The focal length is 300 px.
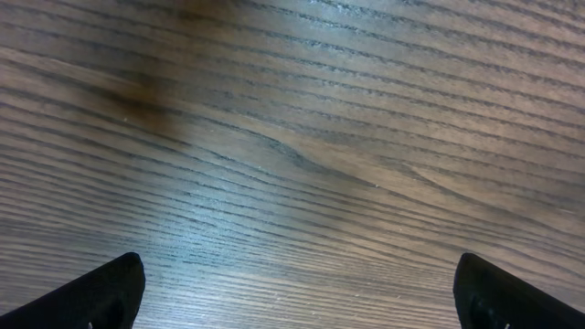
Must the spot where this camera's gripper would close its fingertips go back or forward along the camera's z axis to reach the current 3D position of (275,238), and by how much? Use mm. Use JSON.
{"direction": "forward", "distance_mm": 56}

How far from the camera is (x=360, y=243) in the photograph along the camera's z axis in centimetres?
16.0

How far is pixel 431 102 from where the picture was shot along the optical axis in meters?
0.13

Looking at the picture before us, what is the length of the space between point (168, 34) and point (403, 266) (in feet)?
0.55

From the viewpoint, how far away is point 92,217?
0.433 feet

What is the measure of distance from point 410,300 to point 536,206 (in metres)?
0.09

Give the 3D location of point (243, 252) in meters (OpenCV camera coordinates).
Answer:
(-0.026, 0.045, 0.152)

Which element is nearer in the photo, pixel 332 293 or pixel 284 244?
pixel 284 244

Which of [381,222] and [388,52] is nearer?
[388,52]

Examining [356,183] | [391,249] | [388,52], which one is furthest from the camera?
[391,249]

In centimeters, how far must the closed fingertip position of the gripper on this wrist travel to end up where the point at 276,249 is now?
6.0

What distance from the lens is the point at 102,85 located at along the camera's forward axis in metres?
0.11

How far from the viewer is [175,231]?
141mm

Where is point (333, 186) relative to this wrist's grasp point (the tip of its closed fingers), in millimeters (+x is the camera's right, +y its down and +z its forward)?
(20, -23, 47)

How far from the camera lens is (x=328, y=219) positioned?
15.1cm

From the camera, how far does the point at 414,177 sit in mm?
147

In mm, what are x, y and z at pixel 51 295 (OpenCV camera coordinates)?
(-53, 28, 64)

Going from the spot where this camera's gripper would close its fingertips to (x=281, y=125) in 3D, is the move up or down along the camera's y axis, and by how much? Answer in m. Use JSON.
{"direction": "up", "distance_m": 0.051}

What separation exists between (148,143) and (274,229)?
70 mm

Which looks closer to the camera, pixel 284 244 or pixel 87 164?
pixel 87 164

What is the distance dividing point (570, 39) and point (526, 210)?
9.1 centimetres

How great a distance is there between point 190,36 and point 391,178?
108mm

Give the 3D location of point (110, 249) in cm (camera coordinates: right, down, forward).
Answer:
(-8.7, 4.0, 14.0)

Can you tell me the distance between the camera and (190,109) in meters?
0.12

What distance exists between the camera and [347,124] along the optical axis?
0.13 metres

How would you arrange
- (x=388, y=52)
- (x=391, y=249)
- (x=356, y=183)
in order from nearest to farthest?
(x=388, y=52) < (x=356, y=183) < (x=391, y=249)

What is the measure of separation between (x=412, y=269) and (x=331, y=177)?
0.277 feet
